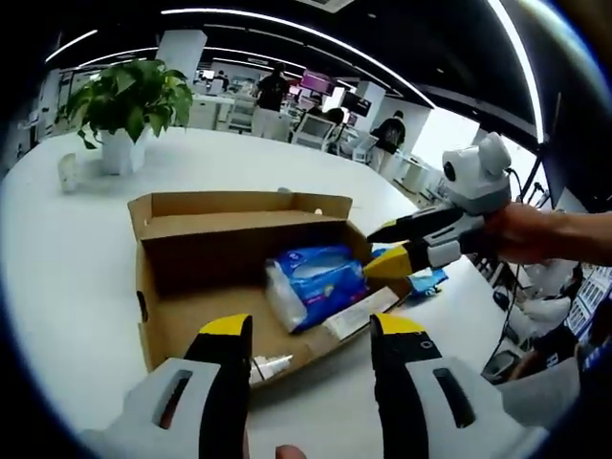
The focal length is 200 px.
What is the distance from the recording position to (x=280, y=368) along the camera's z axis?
163mm

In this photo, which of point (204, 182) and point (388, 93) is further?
point (388, 93)

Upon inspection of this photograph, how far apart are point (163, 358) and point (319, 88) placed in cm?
358.0

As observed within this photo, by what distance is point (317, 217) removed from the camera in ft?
1.089

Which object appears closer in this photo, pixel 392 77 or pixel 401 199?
pixel 401 199

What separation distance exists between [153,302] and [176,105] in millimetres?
476

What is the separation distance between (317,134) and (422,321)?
271.0 centimetres

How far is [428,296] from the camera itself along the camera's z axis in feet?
1.212

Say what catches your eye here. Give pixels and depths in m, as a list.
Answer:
- shoe box [163, 287]: 0.190 m
- blue soft pack [316, 284]: 0.230 m
- small tube [271, 364]: 0.162 m
- flat white strip [360, 314]: 0.206 m

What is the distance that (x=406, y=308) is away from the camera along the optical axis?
32.3 centimetres

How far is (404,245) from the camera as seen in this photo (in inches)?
7.34

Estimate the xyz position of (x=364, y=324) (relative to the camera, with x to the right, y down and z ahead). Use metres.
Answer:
(0.056, 0.105, 0.197)

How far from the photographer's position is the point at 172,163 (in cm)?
45.4

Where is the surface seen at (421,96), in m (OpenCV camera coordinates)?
(2.924, -3.581, 4.036)

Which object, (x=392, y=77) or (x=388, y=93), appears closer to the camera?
(x=392, y=77)

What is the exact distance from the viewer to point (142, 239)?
14.4 cm

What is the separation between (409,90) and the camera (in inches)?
171.70

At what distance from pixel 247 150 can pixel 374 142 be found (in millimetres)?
2993
